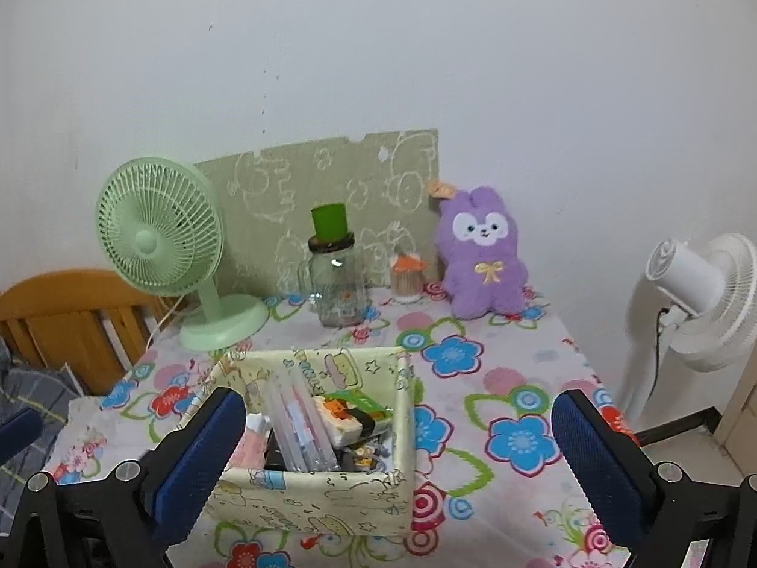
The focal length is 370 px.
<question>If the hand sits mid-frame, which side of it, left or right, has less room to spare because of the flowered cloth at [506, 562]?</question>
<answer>right</answer>
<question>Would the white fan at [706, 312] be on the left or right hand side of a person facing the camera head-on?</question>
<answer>left</answer>
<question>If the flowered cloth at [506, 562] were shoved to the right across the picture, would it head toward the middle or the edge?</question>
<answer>the edge</answer>
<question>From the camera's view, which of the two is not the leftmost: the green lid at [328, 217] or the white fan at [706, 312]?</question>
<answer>the white fan</answer>
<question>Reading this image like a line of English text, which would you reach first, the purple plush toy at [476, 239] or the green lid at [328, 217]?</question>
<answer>the green lid</answer>
